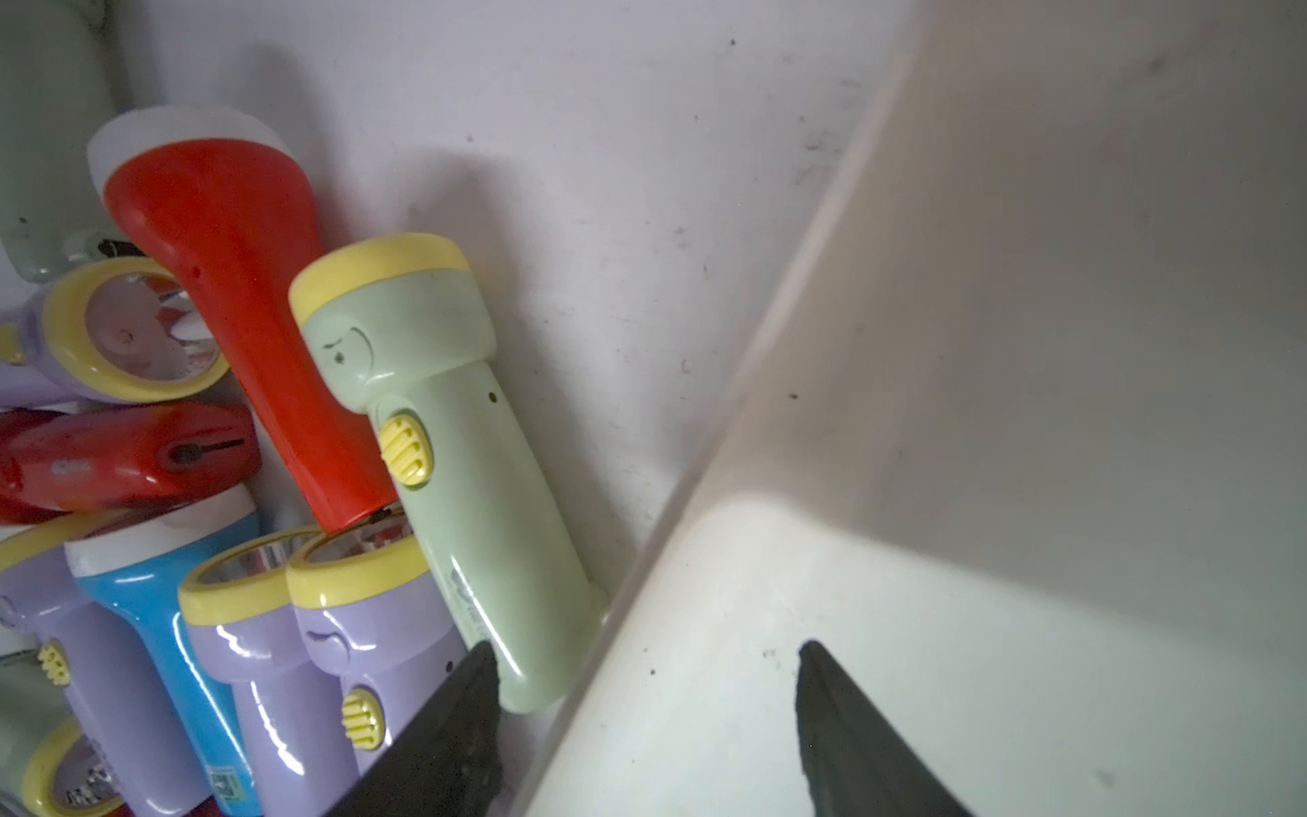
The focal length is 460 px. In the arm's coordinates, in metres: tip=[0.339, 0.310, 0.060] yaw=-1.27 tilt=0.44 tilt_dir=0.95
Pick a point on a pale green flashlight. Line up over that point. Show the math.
Pale green flashlight: at (452, 468)
Going straight down, the gripper lands at: (695, 564)
Error right in the image ≈ -0.057 m
Error up in the image ≈ 0.032 m
Image right, in the arm's axes = (cos(yaw), sin(yaw)) = (cos(-1.27), sin(-1.27)) = (0.296, -0.955)
Image up, in the arm's axes = (-sin(yaw), cos(yaw)) = (0.955, 0.296)
Move = error right × image right + error up × image up = -0.057 × (0.296, -0.955) + 0.032 × (0.955, 0.296) = (0.014, 0.064) m
Target = tip + move = (0.339, 0.310) + (0.014, 0.064) = (0.353, 0.374) m
Length of the move = √(0.014² + 0.064²) = 0.066 m
Already lined up (within 0.02 m)? 0.066 ≥ 0.02, so no
